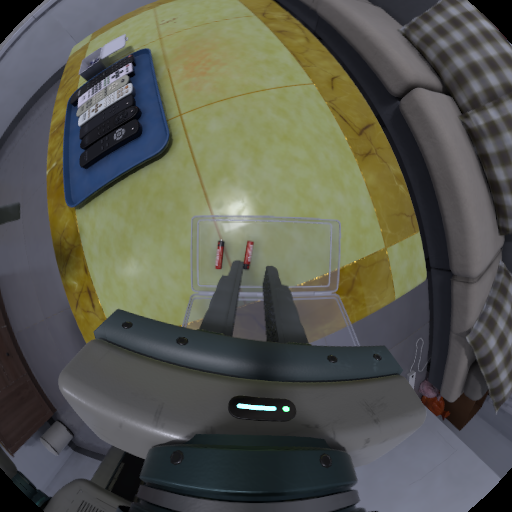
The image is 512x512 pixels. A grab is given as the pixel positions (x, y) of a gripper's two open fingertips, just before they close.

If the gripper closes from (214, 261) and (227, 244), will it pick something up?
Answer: No

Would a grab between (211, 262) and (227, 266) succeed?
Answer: Yes

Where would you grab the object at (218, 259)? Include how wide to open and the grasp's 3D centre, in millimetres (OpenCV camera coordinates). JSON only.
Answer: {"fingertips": [[210, 253], [231, 254]], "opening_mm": 33, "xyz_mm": [-54, -3, 305]}

